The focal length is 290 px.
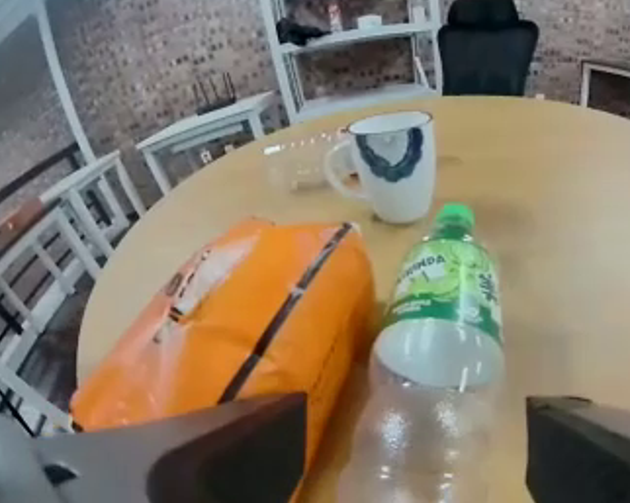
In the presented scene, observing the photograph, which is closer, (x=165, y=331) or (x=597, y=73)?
(x=165, y=331)

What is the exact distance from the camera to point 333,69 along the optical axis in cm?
220.4

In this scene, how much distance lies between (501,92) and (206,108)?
185.0 centimetres

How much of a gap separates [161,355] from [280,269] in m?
0.06

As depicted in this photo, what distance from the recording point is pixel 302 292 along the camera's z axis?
0.13m

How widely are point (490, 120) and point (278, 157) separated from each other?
421mm

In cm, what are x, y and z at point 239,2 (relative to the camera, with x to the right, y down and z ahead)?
(-70.9, -187.4, 197.3)

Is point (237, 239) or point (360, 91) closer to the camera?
point (237, 239)

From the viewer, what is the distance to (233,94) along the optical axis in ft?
6.99

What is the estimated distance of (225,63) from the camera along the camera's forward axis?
2.26 m

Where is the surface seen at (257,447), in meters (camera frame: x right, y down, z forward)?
(-0.018, 0.051, 0.073)

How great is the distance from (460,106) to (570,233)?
575mm

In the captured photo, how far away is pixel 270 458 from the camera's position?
0.254 feet

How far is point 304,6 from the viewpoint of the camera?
76.33 inches

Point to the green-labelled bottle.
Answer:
(425, 406)

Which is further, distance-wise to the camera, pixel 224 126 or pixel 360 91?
pixel 360 91

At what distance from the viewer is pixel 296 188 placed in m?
0.42

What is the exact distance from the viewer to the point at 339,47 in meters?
2.10
